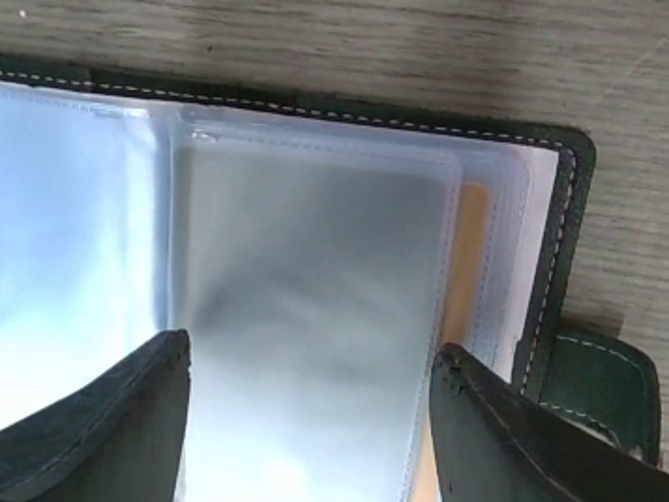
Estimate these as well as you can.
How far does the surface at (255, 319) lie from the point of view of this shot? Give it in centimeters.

15.5 centimeters

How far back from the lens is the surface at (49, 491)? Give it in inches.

2.9 inches

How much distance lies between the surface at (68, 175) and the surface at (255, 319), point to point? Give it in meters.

0.050 meters

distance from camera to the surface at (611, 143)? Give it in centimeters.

14.1 centimeters

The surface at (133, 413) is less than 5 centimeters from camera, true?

no

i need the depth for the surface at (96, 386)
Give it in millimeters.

111 millimeters

